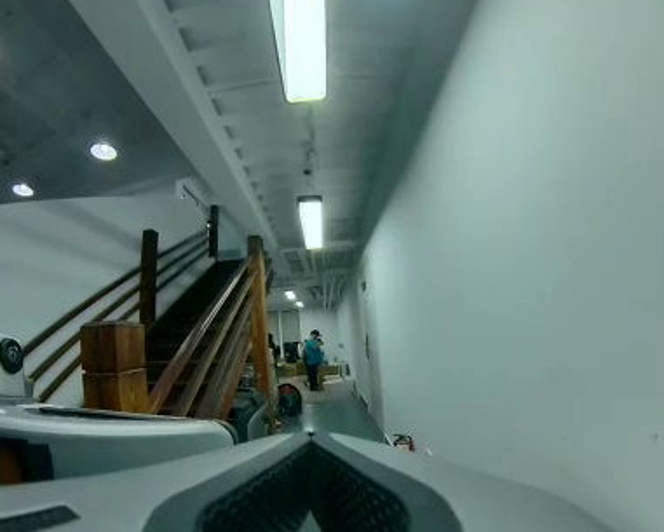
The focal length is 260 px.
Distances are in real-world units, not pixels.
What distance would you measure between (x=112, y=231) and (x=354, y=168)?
2.548m

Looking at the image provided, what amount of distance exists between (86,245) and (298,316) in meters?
4.484

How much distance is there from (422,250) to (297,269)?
335.9cm

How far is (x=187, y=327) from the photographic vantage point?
9.034ft

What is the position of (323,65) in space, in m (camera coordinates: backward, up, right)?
(-0.953, 0.806, -0.027)

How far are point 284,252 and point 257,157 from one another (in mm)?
1735

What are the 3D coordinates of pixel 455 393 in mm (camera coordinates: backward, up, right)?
(-1039, -557, 568)

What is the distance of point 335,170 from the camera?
7.388 ft

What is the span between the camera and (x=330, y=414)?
11.383 feet

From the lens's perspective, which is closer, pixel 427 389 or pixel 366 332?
pixel 427 389

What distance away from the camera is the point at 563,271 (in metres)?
0.516

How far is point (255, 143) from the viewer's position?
72.31 inches

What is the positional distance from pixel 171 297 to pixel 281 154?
2.574m

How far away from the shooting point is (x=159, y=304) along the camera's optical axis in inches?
116.24

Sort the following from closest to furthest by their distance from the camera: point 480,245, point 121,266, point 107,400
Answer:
point 107,400 < point 480,245 < point 121,266

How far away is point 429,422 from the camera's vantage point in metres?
1.311

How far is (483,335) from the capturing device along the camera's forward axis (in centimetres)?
86.1

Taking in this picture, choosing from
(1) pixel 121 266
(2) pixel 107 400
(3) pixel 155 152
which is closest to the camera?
(2) pixel 107 400

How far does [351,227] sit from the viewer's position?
3433 millimetres

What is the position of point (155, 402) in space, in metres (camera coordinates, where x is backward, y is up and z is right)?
(-0.800, -0.503, -0.680)

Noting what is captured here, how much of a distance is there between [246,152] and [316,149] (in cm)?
52.3

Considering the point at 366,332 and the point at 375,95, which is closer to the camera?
the point at 375,95

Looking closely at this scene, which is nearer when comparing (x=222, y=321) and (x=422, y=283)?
(x=422, y=283)
